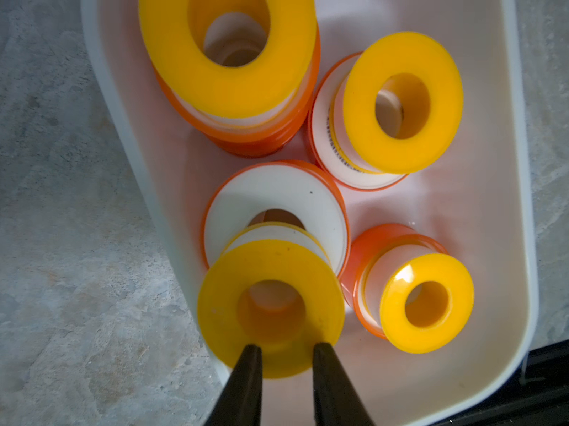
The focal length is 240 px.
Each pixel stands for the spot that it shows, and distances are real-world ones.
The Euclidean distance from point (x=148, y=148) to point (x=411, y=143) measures 11.8 cm.
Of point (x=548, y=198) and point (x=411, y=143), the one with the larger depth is point (x=548, y=198).
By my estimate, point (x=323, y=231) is 11.2 cm from the camera.
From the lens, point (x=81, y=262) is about 16.4 cm away.
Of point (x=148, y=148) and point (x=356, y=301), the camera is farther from point (x=356, y=301).
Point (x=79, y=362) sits 17.5 cm from the camera.
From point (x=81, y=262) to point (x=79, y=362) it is 7.3 cm.
